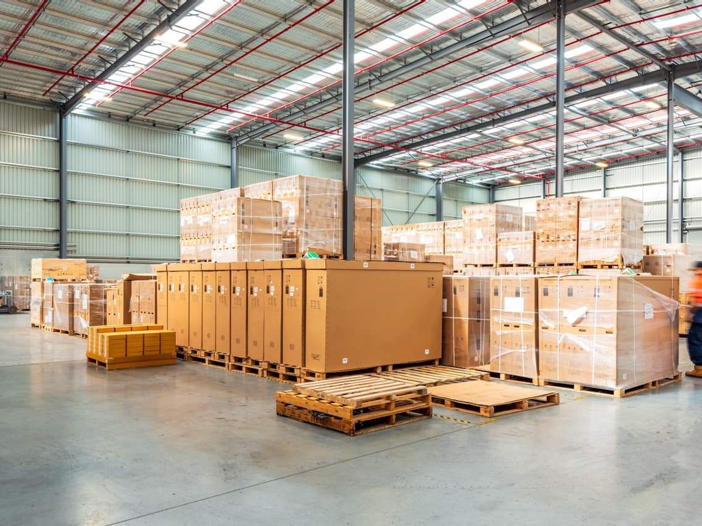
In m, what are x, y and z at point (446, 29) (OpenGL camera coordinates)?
(2.25, 5.52, -13.41)

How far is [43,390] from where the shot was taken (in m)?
6.34

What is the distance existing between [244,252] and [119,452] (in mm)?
4181

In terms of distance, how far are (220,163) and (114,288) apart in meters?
12.8

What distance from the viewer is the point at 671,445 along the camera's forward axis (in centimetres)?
441

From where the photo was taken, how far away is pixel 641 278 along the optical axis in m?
6.58

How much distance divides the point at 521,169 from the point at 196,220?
72.6 feet

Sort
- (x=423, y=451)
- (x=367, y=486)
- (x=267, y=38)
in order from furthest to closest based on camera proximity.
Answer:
(x=267, y=38)
(x=423, y=451)
(x=367, y=486)

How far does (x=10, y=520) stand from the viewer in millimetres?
2923

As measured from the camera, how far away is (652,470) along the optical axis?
3.78 metres

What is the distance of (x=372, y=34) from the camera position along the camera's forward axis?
13678mm

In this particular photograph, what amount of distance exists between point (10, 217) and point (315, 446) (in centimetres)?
1869

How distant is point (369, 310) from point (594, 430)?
2.92 m

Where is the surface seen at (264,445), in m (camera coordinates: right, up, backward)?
(-0.66, -1.38, -4.28)

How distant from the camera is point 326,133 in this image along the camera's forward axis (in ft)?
68.8

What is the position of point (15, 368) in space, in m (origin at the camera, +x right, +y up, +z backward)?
(-4.74, -1.48, -7.96)

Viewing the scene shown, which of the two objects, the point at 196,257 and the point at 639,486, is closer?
the point at 639,486

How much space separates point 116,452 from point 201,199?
543 cm

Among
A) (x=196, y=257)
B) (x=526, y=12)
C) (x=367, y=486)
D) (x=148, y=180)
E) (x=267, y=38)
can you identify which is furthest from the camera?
(x=148, y=180)

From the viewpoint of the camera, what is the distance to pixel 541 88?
686 inches

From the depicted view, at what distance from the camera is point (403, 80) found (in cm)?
1653

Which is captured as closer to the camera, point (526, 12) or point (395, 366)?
point (395, 366)

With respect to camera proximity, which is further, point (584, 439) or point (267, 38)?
point (267, 38)
